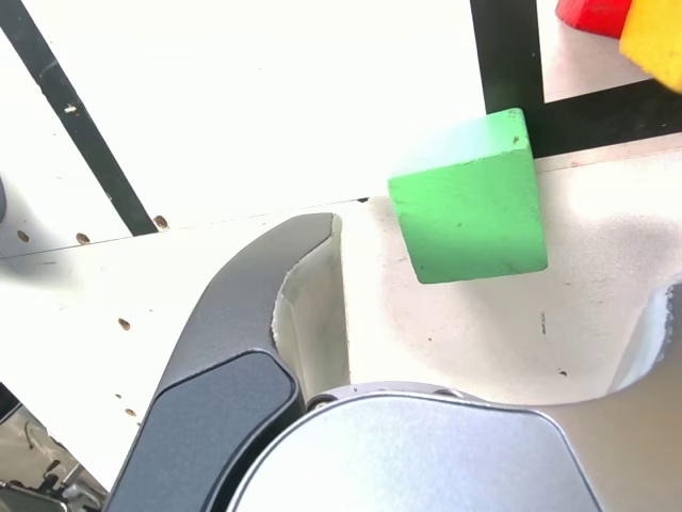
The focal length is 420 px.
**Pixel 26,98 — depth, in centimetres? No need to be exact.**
Roughly 20 centimetres.

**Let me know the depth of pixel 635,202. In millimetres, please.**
It's 143 millimetres away.

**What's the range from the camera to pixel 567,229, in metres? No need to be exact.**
Approximately 0.16 metres.

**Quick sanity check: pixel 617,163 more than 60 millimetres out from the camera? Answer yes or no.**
yes

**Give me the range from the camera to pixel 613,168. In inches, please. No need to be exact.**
Somewhere near 5 inches.

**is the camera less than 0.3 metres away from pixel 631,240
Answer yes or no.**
yes

